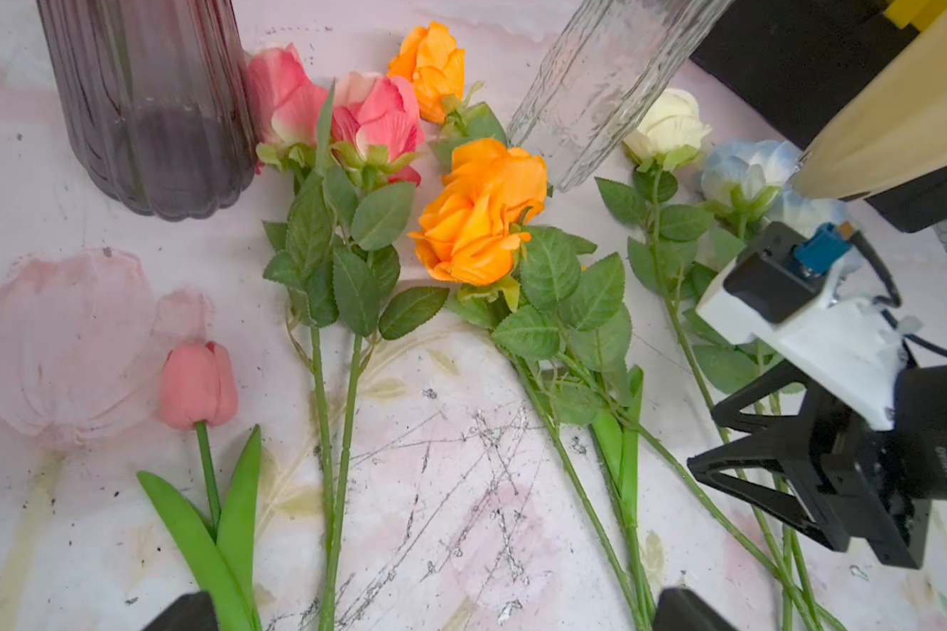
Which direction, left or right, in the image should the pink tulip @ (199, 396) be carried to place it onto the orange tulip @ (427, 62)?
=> right
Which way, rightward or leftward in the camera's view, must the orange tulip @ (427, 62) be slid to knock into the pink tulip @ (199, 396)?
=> leftward
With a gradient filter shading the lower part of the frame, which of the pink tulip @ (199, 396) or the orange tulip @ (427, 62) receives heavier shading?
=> the pink tulip
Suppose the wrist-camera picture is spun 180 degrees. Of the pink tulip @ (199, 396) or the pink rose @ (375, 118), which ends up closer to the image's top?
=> the pink tulip
